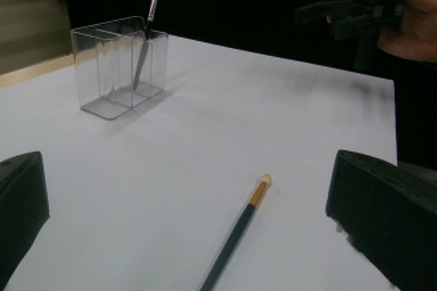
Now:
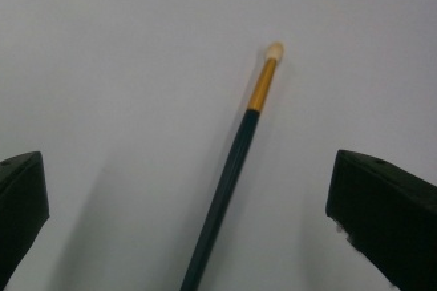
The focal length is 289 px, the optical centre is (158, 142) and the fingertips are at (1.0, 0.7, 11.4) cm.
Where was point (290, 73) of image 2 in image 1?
[277, 192]
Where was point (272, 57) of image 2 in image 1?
[264, 181]
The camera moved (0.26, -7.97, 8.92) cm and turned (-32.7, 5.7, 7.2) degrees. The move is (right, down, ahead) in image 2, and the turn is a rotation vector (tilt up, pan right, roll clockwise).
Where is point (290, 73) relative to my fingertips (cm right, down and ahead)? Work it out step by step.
In image 1: (277, 192)
Lens distortion: small
Corrected for the turn = (277, 192) rotated by (32.7, -5.7, -7.2) degrees = (247, 7)
Shift in y = 7 - 73 = -66 px
Pixels from centre = 7 - 142 = -135 px
Depth = (focal length · move down - pixels from centre · move ahead) / shift = (289 · (-7.97) - (-135) · 8.92) / (-66) = (-2303.33 - (-1204.2)) / (-66) = -1099.13 / (-66) = 16.7 cm
Right of the camera = (x - centre x) · depth / focal length = (290 - 158) · 16.7 / 289 = 7.6 cm
Down from the camera = (y - centre y) · depth / focal length = (73 - 142) · 16.7 / 289 = -4.0 cm
Offset = (right, down, depth) - fingertips = (7.6, -4.0, 16.7) - (1.0, 0.7, 11.4) = (6.6, -4.7, 5.3) cm
If I closed now, would that point be between the fingertips? no
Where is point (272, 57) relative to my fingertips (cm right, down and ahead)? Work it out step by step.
In image 1: (264, 181)
Lens distortion: small
Corrected for the turn = (264, 181) rotated by (32.7, -5.7, -7.2) degrees = (234, -5)
Shift in y = -5 - 57 = -62 px
Pixels from centre = -5 - 142 = -147 px
Depth = (focal length · move down - pixels from centre · move ahead) / shift = (289 · (-7.97) - (-147) · 8.92) / (-62) = (-2303.33 - (-1311.24)) / (-62) = -992.09 / (-62) = 16.0 cm
Right of the camera = (x - centre x) · depth / focal length = (272 - 158) · 16.0 / 289 = 6.3 cm
Down from the camera = (y - centre y) · depth / focal length = (57 - 142) · 16.0 / 289 = -4.7 cm
Offset = (right, down, depth) - fingertips = (6.3, -4.7, 16.0) - (1.0, 0.7, 11.4) = (5.3, -5.4, 4.6) cm
If I closed now, would that point be between the fingertips? no
